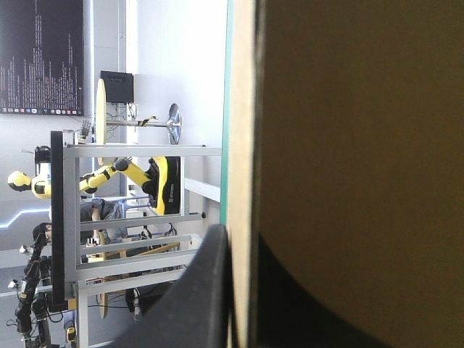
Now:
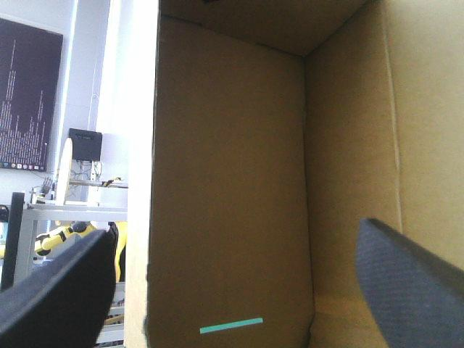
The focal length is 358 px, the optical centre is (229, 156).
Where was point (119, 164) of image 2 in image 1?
[152, 104]
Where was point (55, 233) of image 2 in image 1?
[99, 172]
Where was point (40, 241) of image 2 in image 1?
[86, 180]
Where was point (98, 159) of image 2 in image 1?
[132, 101]
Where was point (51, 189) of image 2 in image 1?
[91, 132]
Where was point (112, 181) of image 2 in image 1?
[147, 120]
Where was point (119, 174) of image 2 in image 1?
[153, 113]
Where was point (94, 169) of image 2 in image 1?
[129, 110]
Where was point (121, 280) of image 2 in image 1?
[166, 213]
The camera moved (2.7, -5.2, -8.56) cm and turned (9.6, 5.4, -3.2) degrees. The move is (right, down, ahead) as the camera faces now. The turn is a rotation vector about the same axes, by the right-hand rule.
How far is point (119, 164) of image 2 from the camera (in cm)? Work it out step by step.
Same point in image 1: (152, 104)
Lens distortion: small
With the camera's turn undone = (152, 104) rotated by (-9.6, -5.4, 3.2) degrees = (118, 159)
Parallax in y = 159 − 164 = -5 px, too small to triangulate
Depth ≈ 364.0 cm
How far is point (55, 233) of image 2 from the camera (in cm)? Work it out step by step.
Same point in image 1: (99, 172)
Lens distortion: small
With the camera's turn undone = (99, 172) rotated by (-9.6, -5.4, 3.2) degrees = (54, 226)
Parallax in y = 226 − 233 = -7 px, too small to triangulate
Depth ≈ 262.9 cm
